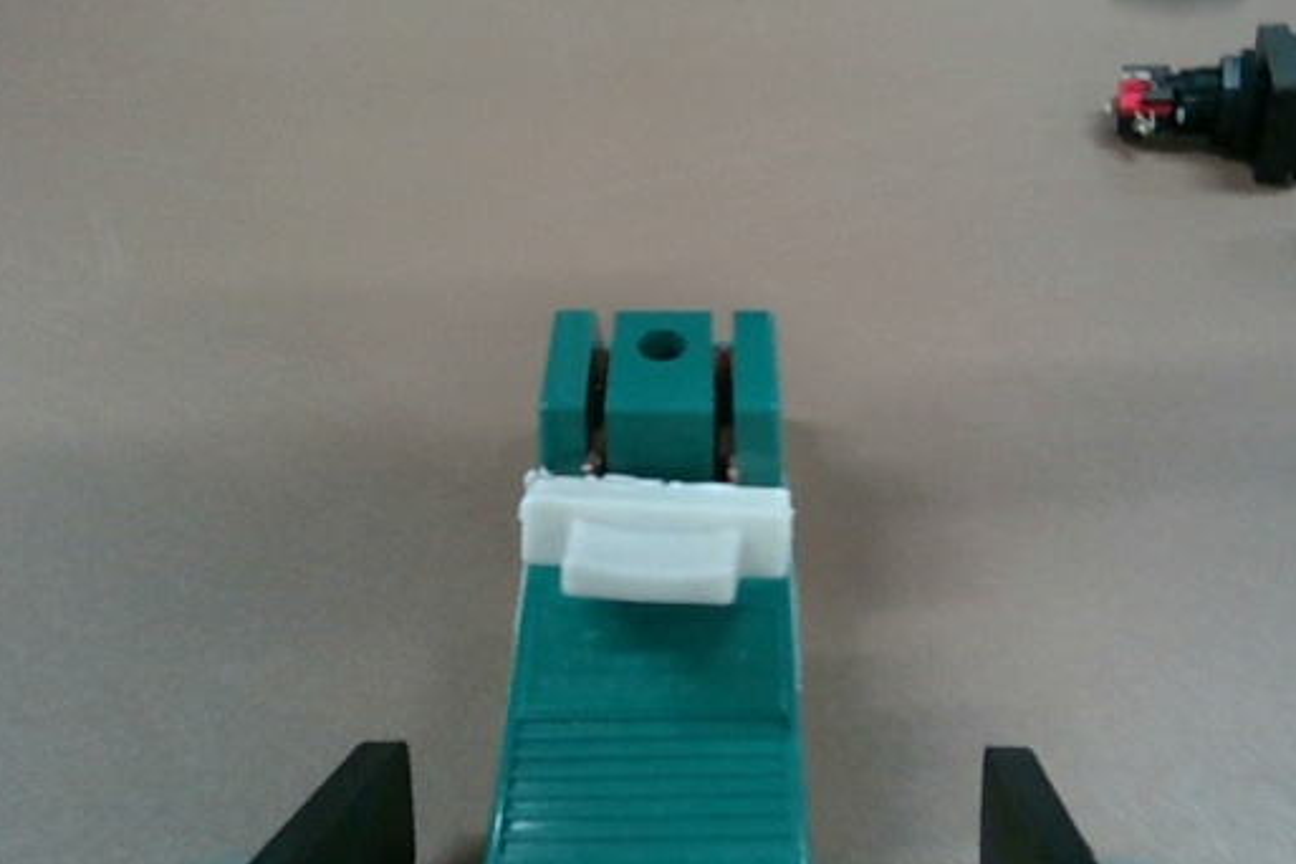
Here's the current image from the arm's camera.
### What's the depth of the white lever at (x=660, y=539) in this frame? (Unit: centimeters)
Around 13.6 cm

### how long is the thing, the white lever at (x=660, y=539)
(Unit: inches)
Around 1.5 in

